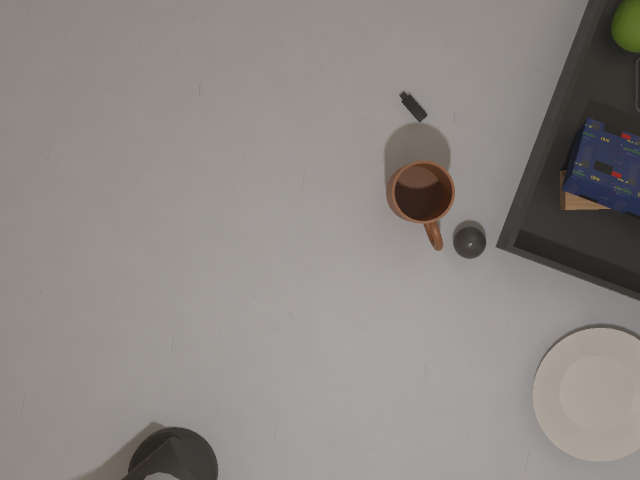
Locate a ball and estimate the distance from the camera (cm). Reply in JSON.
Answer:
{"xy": [469, 242], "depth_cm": 130.0}

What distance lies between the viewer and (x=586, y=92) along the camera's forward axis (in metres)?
1.33

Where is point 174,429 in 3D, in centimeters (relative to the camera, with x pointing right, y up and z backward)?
(-17.7, -23.1, -133.1)

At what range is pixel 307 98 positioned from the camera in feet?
4.38

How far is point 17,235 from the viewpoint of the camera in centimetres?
134.0

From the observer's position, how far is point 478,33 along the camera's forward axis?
1.33m

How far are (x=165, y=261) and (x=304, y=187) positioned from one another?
0.19 metres

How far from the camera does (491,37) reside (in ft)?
4.37

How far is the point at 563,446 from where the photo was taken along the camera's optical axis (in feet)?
4.36

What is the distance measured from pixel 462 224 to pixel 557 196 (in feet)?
0.40

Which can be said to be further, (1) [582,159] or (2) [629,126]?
(2) [629,126]

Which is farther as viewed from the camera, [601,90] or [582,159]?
[601,90]

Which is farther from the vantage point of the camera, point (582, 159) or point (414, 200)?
point (414, 200)

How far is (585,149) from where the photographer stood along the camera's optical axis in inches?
49.44

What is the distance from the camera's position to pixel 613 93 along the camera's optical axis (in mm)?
1330

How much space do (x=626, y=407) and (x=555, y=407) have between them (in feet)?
0.29

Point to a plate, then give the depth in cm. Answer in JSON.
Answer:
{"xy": [591, 394], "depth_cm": 134.2}

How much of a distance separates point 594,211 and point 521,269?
0.11 metres

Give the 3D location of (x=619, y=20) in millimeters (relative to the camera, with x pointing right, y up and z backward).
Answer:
(350, 257, -1277)
